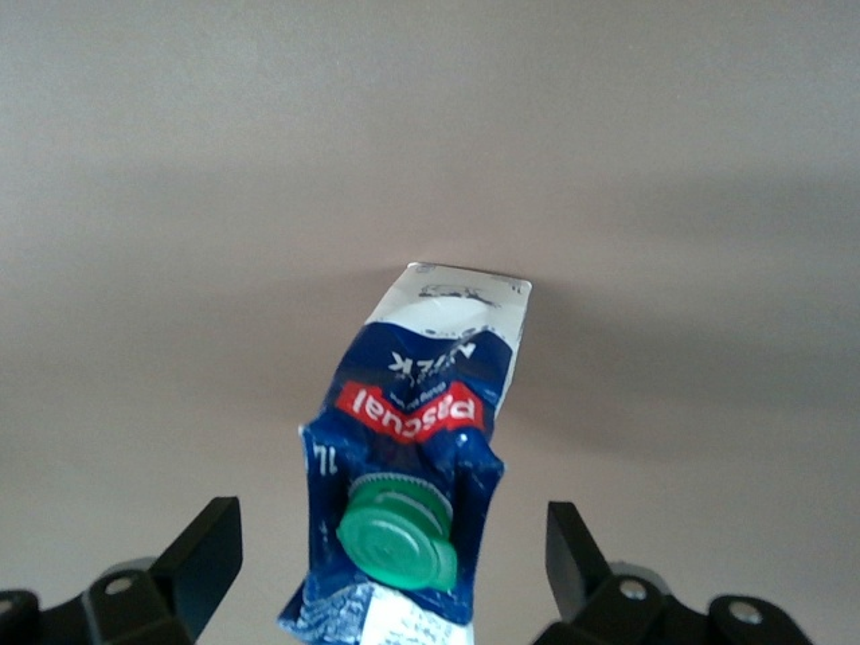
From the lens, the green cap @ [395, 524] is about 13.1cm away.
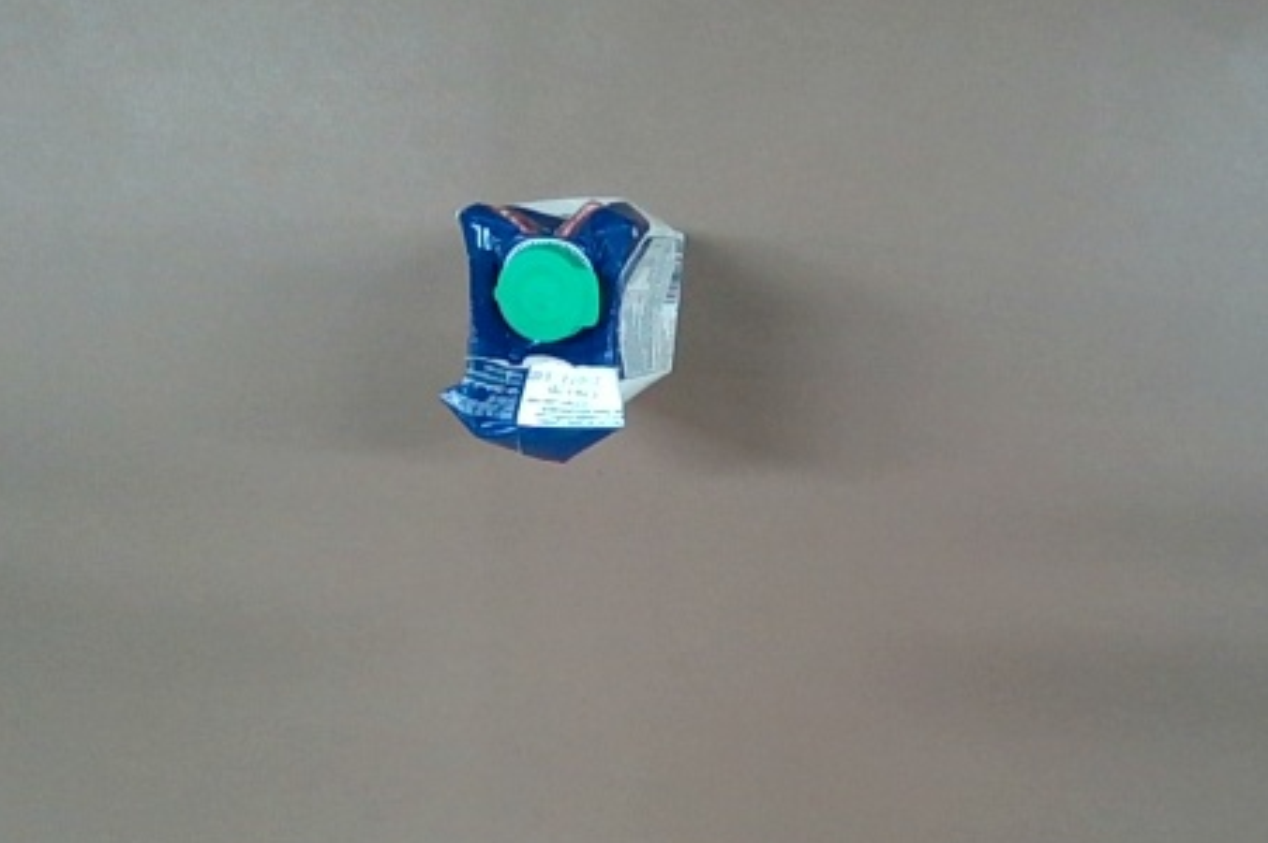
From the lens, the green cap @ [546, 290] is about 35.5cm away.
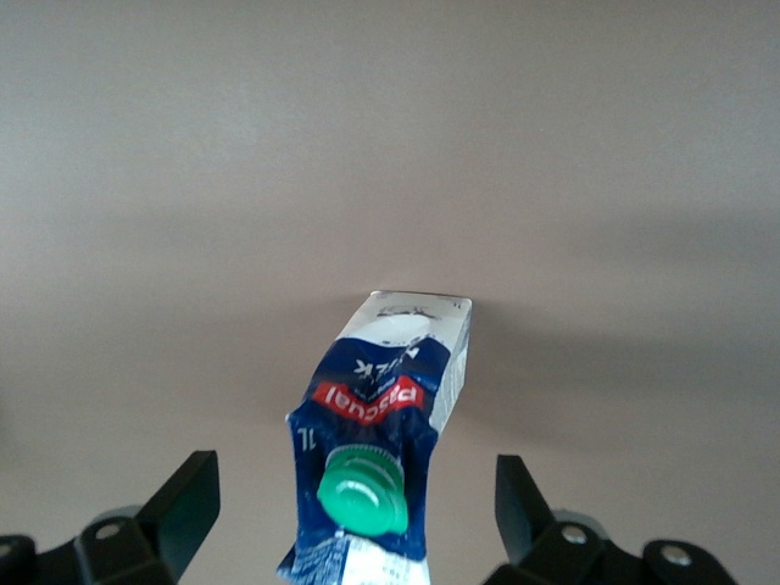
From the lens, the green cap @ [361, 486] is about 16.3cm away.
